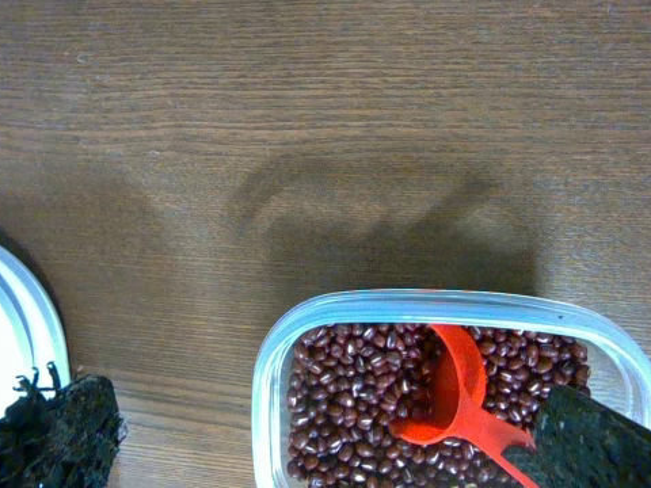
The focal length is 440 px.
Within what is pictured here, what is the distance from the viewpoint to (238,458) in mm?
275

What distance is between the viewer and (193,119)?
9.84 inches

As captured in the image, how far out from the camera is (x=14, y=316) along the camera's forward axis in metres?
0.246

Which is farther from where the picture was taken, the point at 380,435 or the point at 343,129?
the point at 343,129

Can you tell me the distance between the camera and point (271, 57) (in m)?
0.239

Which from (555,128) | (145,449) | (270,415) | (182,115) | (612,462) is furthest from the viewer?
(145,449)

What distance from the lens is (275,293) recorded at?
0.256 metres

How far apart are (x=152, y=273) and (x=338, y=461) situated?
0.152m

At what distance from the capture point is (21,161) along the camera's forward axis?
27.0 cm

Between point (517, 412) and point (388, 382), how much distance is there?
0.197 ft

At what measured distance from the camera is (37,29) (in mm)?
257

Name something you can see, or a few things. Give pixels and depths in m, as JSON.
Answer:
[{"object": "red scoop", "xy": [460, 405], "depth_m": 0.183}]

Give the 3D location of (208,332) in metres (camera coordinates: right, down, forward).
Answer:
(-0.070, 0.053, 0.266)

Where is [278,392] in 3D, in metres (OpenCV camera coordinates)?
(-0.020, 0.064, 0.189)

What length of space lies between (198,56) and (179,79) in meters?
0.017

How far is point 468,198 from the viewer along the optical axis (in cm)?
23.2

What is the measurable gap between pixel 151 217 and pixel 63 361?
0.104 metres

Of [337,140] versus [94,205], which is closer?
[337,140]
